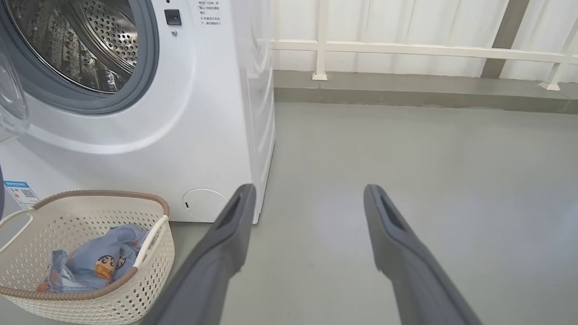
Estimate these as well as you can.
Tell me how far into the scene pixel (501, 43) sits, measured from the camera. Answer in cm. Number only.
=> 113.1
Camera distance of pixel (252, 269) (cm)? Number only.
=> 56.8
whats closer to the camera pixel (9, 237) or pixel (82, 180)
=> pixel (9, 237)
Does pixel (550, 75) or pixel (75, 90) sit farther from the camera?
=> pixel (550, 75)
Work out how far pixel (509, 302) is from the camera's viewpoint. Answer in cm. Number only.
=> 49.8
